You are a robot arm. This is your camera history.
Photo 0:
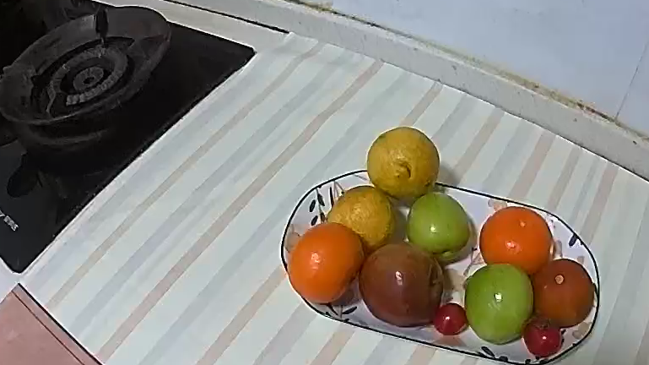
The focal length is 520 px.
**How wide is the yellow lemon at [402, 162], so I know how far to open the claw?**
Approximately 6.4 cm.

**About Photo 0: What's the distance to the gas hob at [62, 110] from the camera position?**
Approximately 57.3 cm.

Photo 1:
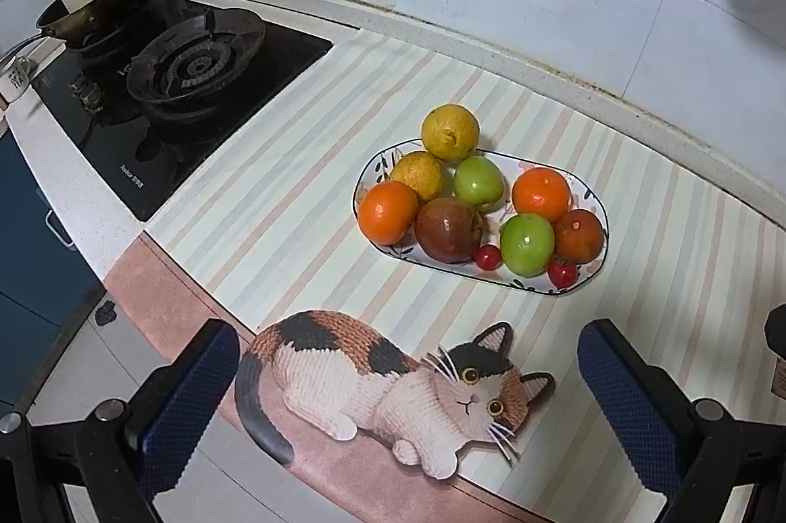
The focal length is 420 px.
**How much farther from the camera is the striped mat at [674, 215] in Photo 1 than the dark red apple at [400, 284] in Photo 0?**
7.5 cm.

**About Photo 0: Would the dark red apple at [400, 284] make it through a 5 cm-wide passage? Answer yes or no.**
No.

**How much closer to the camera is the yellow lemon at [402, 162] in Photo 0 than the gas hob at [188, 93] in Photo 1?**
9.0 cm.

